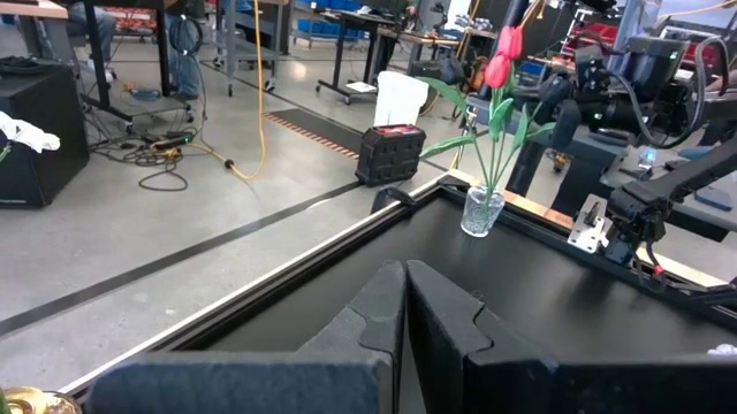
- the spot at (472, 260) z distance from camera: 0.64m.
- point-to-point distance the spot at (151, 331)–the spot at (207, 188): 1.09m.
- depth of the spot at (513, 363): 0.04m.
